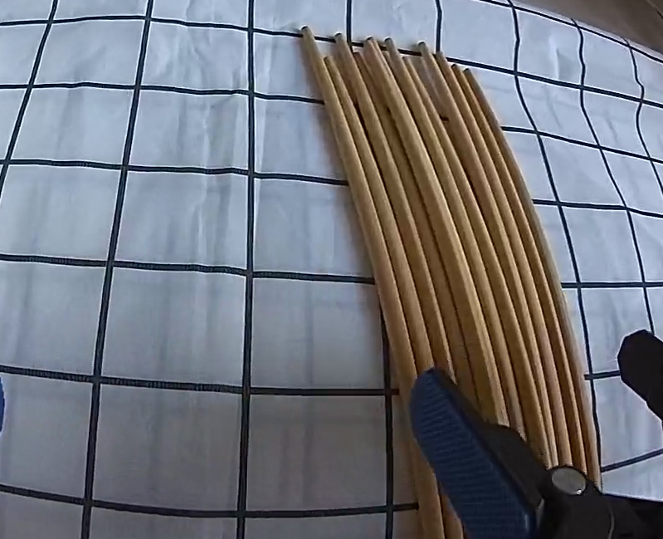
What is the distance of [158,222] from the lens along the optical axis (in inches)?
6.55

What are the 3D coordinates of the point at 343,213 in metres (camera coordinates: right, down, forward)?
(0.005, -0.021, 0.188)

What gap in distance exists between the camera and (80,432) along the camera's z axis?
0.135 metres

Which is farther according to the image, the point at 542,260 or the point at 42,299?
the point at 542,260

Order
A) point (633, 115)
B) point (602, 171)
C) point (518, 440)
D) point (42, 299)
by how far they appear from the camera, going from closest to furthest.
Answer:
point (518, 440) < point (42, 299) < point (602, 171) < point (633, 115)

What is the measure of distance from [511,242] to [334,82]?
0.100m

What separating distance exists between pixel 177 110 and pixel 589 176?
0.657 feet

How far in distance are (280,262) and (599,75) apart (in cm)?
22.4

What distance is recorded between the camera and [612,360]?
197 mm

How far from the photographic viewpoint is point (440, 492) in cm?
15.5

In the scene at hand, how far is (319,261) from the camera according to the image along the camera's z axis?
0.178 metres

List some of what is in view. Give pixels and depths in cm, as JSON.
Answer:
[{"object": "dark grid", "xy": [176, 187], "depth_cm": 17.4}]

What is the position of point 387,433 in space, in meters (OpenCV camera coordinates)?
(0.020, 0.053, 0.161)

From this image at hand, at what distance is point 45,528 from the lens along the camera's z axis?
0.120 m

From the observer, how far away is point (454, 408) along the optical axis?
10.2 centimetres

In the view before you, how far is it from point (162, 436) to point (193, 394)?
0.016 m

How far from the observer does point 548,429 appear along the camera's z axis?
0.559ft

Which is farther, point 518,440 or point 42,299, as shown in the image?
point 42,299
